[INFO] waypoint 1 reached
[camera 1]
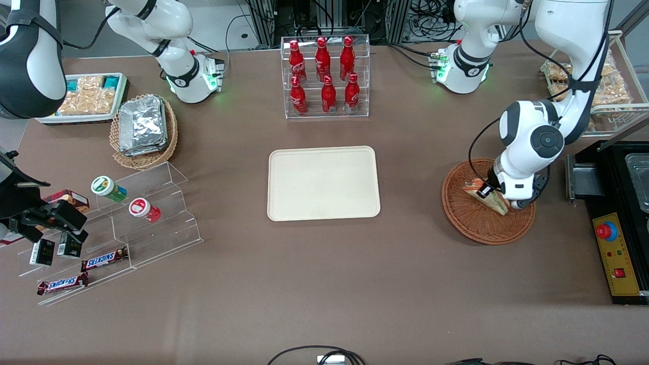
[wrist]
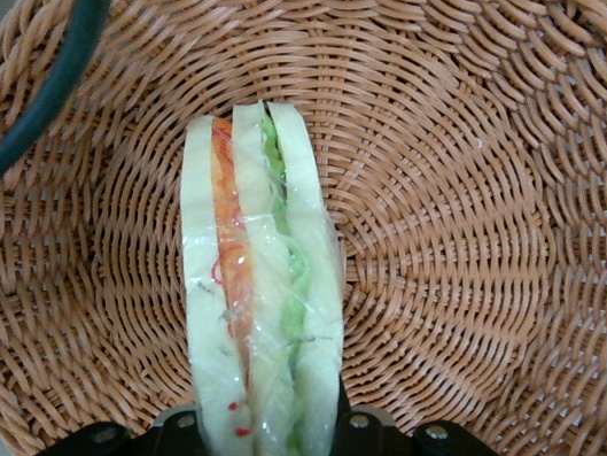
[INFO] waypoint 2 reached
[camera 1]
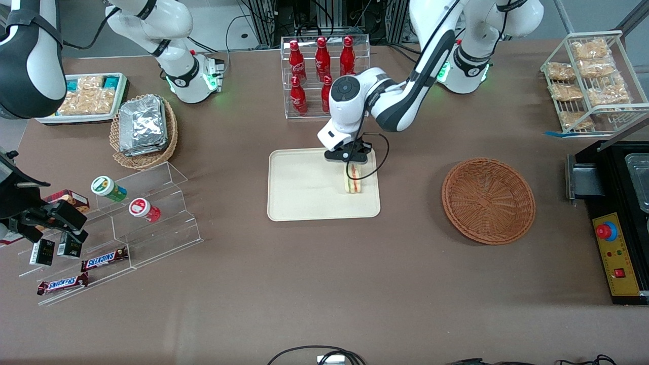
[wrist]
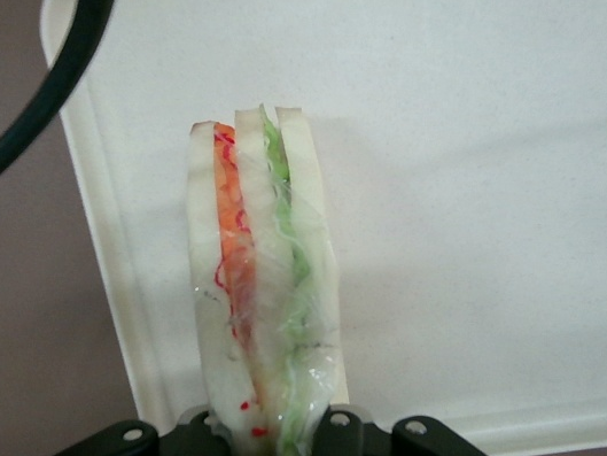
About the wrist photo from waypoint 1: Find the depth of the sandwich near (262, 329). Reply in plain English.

Roughly 11.7 cm.

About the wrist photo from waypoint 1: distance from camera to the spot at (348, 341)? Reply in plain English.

Close to 21.1 cm.

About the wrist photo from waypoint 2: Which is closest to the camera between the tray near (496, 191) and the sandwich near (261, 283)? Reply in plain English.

The sandwich is nearer.

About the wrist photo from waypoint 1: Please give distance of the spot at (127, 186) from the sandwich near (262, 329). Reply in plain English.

Close to 12.6 cm.

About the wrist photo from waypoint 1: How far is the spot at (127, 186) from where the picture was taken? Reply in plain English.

It's 21.0 cm away.

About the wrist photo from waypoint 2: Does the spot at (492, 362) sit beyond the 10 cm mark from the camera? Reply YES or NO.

YES

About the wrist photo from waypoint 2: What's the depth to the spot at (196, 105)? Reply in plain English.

That's 21.4 cm.

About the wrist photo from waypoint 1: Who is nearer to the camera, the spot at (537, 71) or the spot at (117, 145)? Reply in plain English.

Looks like the spot at (537, 71).

